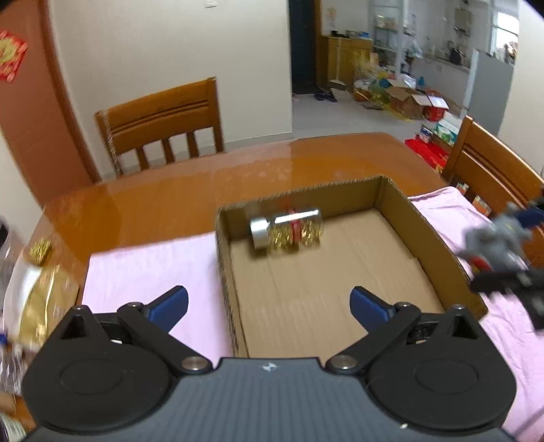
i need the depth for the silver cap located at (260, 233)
about 12.2 inches

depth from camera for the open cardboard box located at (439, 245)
about 9.9 inches

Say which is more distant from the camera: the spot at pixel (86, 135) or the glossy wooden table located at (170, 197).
the spot at pixel (86, 135)

